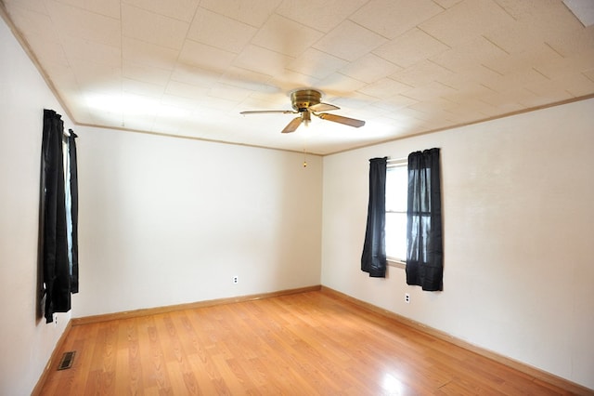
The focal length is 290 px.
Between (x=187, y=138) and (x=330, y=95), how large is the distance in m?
2.58

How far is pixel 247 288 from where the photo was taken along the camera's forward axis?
4.74 meters

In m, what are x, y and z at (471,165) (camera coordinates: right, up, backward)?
(1.94, 0.35, -3.27)

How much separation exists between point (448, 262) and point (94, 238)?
4341 millimetres

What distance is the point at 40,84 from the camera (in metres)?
2.18

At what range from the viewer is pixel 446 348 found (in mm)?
3242

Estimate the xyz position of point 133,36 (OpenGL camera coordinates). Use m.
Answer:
(-0.93, 0.91, -1.68)

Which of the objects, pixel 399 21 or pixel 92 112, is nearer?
pixel 399 21

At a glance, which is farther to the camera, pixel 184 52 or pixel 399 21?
pixel 184 52

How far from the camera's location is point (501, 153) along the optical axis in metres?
3.01

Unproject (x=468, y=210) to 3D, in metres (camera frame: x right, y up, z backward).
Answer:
(1.91, -0.14, -3.29)

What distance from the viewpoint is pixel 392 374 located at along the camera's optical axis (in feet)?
8.94

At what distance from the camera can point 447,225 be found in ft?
11.4

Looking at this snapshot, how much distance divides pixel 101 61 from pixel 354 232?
3.92 m

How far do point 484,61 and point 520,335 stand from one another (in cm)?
255

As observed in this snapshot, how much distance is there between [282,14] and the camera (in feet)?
4.77

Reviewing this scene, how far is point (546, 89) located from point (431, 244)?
1.91m

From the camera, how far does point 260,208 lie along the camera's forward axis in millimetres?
4891

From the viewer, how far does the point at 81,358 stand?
113 inches

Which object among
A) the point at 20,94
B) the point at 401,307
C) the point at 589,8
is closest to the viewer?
the point at 589,8

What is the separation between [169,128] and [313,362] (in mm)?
3225

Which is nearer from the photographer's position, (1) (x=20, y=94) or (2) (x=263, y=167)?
(1) (x=20, y=94)

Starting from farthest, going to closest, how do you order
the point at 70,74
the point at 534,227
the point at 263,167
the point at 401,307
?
the point at 263,167 > the point at 401,307 > the point at 534,227 > the point at 70,74
